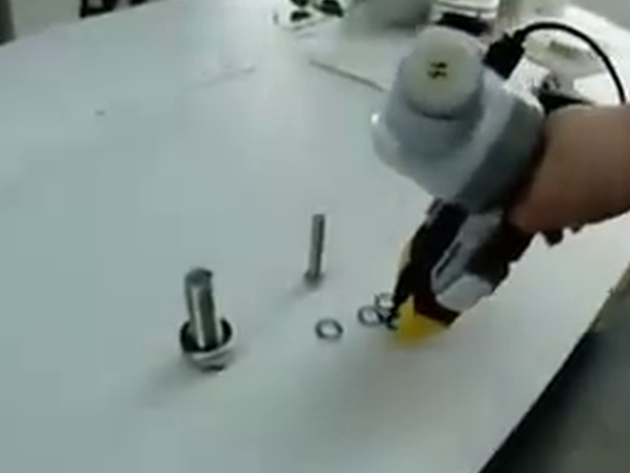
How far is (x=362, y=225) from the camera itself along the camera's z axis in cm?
45.2

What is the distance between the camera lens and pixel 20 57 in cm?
84.2

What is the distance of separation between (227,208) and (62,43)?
709 millimetres

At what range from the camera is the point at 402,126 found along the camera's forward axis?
0.741ft

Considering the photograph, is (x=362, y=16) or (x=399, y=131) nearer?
(x=399, y=131)

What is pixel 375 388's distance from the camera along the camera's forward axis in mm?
316

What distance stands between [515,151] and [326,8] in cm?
76.8

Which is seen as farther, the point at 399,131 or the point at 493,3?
the point at 493,3

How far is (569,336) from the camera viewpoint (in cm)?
36.0

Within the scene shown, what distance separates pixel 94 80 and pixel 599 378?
749 mm

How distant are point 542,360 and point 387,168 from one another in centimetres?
26.3

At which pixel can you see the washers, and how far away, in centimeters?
[328,328], 35.4 centimeters

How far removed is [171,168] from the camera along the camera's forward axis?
51.0 cm

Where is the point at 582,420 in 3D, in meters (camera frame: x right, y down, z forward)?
(0.179, 0.118, 0.300)

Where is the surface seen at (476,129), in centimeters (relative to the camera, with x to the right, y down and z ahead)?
(7.1, -4.9, 22.1)

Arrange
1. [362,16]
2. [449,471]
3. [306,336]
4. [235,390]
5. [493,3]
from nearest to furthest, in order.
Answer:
1. [449,471]
2. [235,390]
3. [306,336]
4. [362,16]
5. [493,3]

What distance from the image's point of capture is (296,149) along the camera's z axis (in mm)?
554

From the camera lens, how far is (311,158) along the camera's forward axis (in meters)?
0.539
